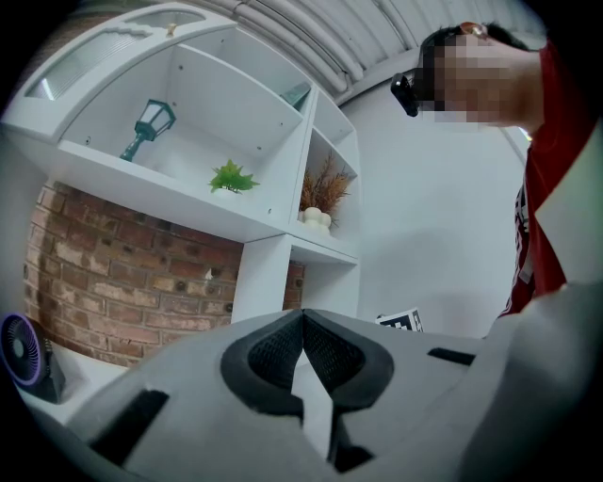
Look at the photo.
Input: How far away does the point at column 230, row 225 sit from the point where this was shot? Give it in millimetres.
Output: 258 mm
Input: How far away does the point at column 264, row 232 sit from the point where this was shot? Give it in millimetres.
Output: 274 mm
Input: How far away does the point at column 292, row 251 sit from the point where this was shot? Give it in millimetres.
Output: 332 mm
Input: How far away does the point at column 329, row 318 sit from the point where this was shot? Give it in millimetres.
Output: 90 mm
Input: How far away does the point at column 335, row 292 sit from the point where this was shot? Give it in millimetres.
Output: 444 mm
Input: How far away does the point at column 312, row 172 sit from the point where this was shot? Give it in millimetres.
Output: 496 mm
